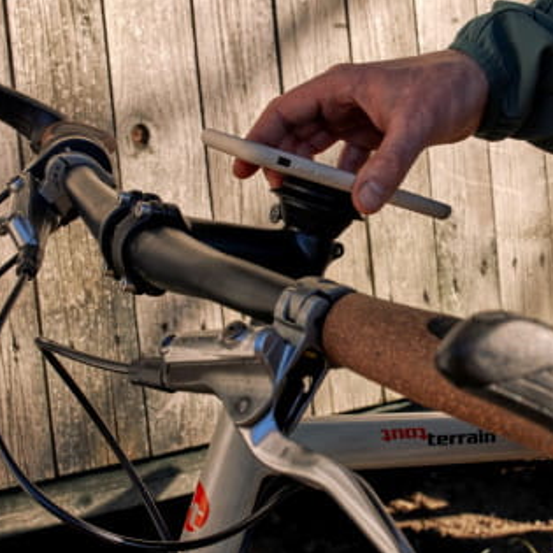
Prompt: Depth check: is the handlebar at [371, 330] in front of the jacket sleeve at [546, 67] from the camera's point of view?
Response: yes

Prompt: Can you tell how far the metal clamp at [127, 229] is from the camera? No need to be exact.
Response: roughly 627 millimetres

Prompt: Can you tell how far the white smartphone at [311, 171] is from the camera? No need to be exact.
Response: roughly 653 millimetres

